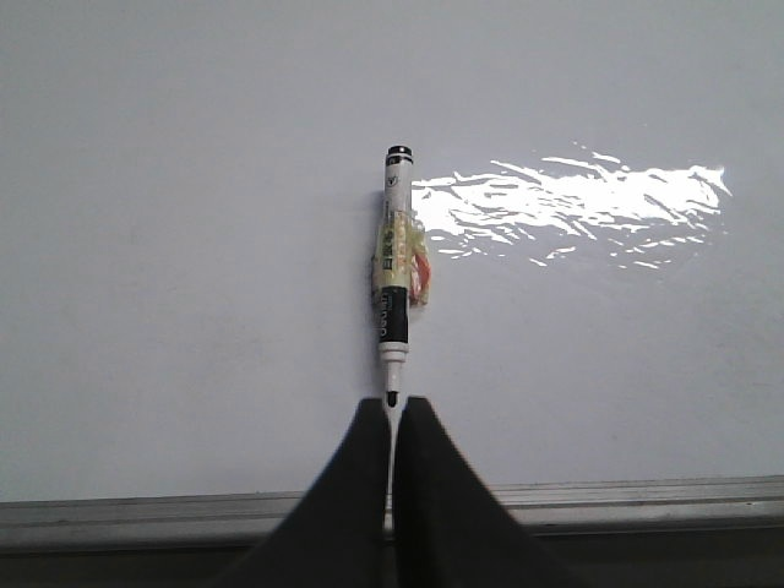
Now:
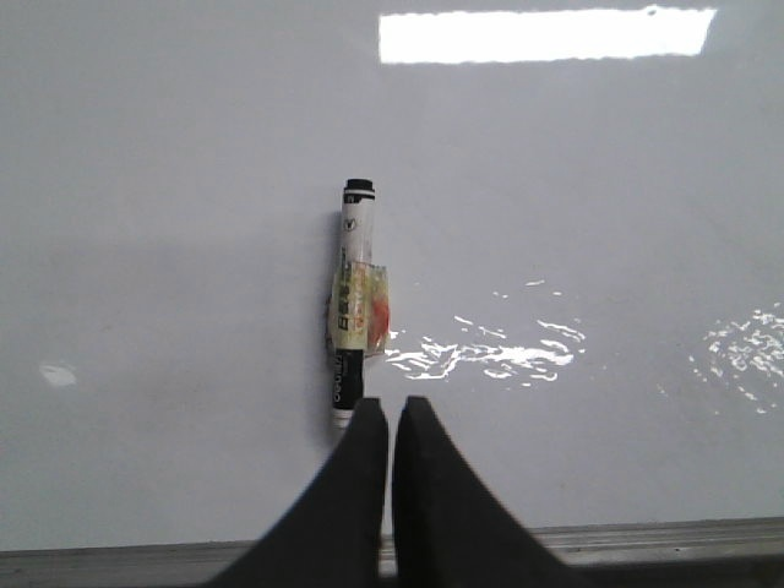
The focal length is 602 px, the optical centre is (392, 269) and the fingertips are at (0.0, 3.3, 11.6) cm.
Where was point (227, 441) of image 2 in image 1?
[277, 391]
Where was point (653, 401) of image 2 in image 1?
[699, 352]
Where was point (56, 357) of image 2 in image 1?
[127, 315]
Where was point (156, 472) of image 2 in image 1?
[207, 421]
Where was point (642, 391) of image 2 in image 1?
[687, 342]
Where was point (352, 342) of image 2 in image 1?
[396, 280]
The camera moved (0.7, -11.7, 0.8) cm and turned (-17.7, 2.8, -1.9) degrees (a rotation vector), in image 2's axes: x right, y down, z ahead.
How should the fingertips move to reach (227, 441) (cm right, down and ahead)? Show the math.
Same point in image 1: (277, 391)
Lens distortion: small
Without the rotation = (277, 391) rotated by (17.7, -2.8, 1.9) degrees = (247, 199)
Shift in y = 199 - 441 = -242 px
Pixels from centre = 199 - 269 = -70 px
Depth = (focal length * move down - pixels from centre * move ahead) / shift = (602 * (-11.7) - (-70) * 0.8) / (-242) = (-7043.4 - (-56)) / (-242) = -6987.4 / (-242) = 28.9 cm
Right of the camera = (x - centre x) * depth / focal length = (227 - 392) * 28.9 / 602 = -7.9 cm
Down from the camera = (y - centre y) * depth / focal length = (441 - 269) * 28.9 / 602 = 8.3 cm
Offset = (right, down, depth) - fingertips = (-7.9, 8.3, 28.9) - (0.0, 3.3, 11.6) = (-7.9, 5.0, 17.3) cm
If I closed now, would that point be between the fingertips? no
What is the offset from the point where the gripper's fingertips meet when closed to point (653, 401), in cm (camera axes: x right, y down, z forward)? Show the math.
Same point in image 1: (699, 352)
Lens distortion: small
Without the rotation = (699, 352) rotated by (17.7, -2.8, 1.9) degrees = (664, 174)
Shift in y = 174 - 401 = -227 px
Pixels from centre = 174 - 269 = -95 px
Depth = (focal length * move down - pixels from centre * move ahead) / shift = (602 * (-11.7) - (-95) * 0.8) / (-227) = (-7043.4 - (-76)) / (-227) = -6967.4 / (-227) = 30.7 cm
Right of the camera ~ 13.2 cm
Down from the camera ~ 6.6 cm
Offset = (right, down, depth) - fingertips = (13.2, 6.6, 30.7) - (0.0, 3.3, 11.6) = (13.2, 3.3, 19.1) cm
If I closed now, would that point be between the fingertips? no
